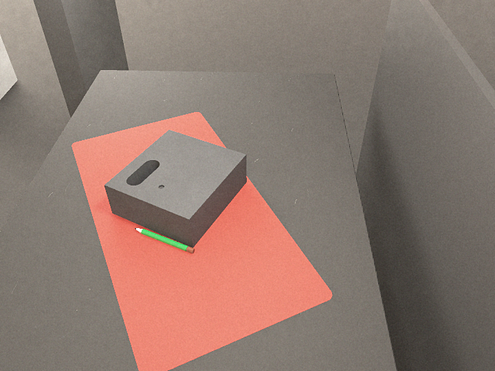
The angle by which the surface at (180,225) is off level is 90°.
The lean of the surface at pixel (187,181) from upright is 90°.
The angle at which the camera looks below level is 42°.
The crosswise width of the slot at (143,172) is 1.3 inches.
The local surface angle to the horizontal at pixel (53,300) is 0°.
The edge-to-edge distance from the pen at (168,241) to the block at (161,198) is 0.2 inches.
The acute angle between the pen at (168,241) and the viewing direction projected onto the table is 64°.
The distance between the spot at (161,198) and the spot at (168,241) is 3.3 inches.
